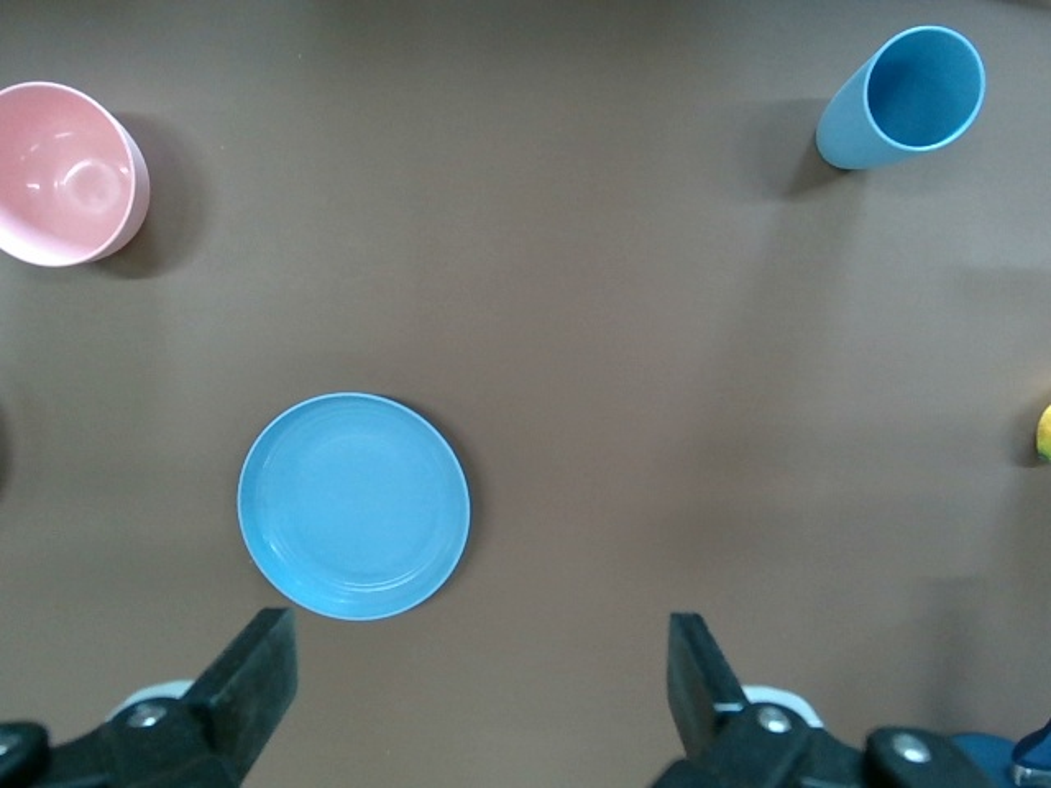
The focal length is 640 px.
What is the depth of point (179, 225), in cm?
53.6
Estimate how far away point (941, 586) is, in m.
0.56
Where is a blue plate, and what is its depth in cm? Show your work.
Pixel: (352, 493)
Edges: (238, 507), (468, 507)
Apparent size = 468 - 238 = 230 px
Real size ≈ 19.9 cm
Depth = focal length · real size / apparent size = 640 · 19.9 / 230 = 55.4 cm
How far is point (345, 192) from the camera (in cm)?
53.0
